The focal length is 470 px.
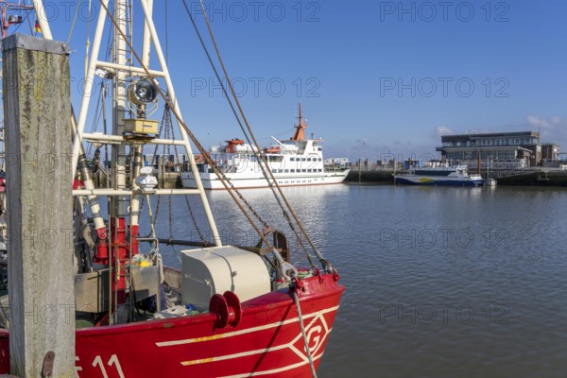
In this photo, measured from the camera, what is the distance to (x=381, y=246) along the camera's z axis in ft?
77.0

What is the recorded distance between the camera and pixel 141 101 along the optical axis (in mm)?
8477

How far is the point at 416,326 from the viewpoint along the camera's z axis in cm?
1245

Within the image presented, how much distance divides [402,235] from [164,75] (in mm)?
21032

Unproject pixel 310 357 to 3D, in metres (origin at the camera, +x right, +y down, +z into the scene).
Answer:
(0.40, 2.53, 7.02)

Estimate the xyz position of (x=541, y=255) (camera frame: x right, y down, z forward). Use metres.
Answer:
(11.54, 2.99, 20.98)

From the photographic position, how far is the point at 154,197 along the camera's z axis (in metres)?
44.0

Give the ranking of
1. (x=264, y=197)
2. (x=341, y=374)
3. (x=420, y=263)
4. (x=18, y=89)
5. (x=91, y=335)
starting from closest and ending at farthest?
(x=18, y=89) < (x=91, y=335) < (x=341, y=374) < (x=420, y=263) < (x=264, y=197)

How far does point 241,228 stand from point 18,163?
2714 cm

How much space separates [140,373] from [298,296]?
2.60 metres

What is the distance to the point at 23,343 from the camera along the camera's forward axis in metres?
5.39

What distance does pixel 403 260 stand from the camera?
65.6 ft

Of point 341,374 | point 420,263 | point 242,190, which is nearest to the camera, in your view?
point 341,374

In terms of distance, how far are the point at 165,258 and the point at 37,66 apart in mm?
16603

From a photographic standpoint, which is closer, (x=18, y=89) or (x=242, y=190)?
(x=18, y=89)

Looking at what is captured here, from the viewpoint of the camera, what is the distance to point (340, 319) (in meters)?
13.0

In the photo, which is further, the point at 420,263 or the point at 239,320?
the point at 420,263

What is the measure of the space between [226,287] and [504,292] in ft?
37.9

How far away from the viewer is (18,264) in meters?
5.27

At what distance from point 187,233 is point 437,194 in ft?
149

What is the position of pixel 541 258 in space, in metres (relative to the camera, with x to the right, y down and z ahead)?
(11.21, 3.02, 20.39)

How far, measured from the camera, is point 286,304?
280 inches

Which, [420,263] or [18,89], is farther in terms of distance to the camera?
[420,263]
